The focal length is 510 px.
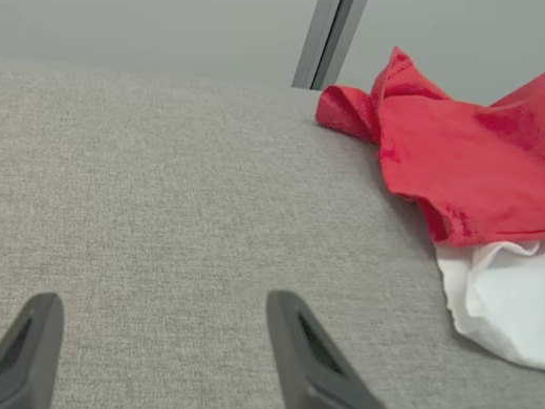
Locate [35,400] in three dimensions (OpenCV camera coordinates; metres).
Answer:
(-0.038, 0.031, 0.074)

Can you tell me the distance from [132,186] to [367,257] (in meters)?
0.114

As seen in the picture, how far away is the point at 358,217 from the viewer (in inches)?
10.55

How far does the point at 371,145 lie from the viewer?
351mm

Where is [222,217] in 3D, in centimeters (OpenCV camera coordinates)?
(-2.3, 0.6, 23.8)

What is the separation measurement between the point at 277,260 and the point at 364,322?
1.71 inches

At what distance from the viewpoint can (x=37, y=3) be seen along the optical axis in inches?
23.43

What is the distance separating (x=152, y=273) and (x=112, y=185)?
0.202ft

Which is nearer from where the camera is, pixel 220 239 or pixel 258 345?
pixel 258 345

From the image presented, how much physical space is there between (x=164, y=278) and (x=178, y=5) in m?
0.533

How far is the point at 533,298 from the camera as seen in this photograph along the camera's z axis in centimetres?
24.5

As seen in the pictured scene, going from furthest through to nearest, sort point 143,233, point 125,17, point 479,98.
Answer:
point 479,98 > point 125,17 > point 143,233

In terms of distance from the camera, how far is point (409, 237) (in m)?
0.265

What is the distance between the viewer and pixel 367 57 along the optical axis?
769 millimetres

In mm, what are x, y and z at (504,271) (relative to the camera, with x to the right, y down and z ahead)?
(107, 32, 257)

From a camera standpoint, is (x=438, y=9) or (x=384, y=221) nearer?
(x=384, y=221)

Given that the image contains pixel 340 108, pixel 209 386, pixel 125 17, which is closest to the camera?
pixel 209 386

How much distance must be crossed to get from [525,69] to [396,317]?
72.6 cm

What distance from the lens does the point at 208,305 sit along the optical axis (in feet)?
0.624

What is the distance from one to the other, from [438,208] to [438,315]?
5.5 cm

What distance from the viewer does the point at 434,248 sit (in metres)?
0.264

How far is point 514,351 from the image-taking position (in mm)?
214

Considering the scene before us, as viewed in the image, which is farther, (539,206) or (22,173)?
(539,206)
